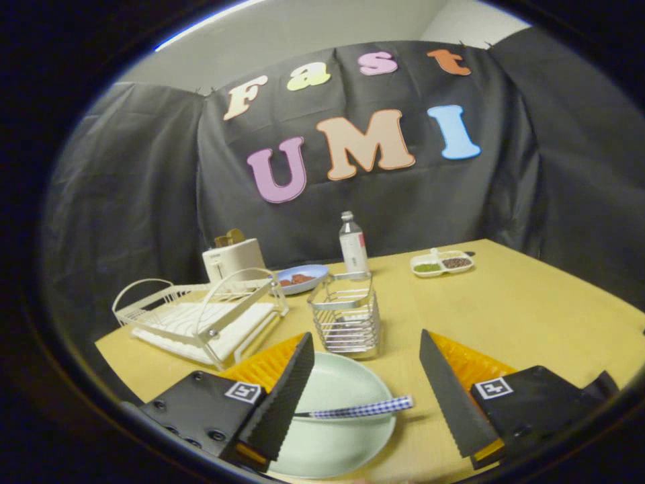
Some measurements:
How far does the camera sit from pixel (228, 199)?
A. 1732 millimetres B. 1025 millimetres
B
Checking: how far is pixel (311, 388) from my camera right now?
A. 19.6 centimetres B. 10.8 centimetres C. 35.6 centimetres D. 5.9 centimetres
A
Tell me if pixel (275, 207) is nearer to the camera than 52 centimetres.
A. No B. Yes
A
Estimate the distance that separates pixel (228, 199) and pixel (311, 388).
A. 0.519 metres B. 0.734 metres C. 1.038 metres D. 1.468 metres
C
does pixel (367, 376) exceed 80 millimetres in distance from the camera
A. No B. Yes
B
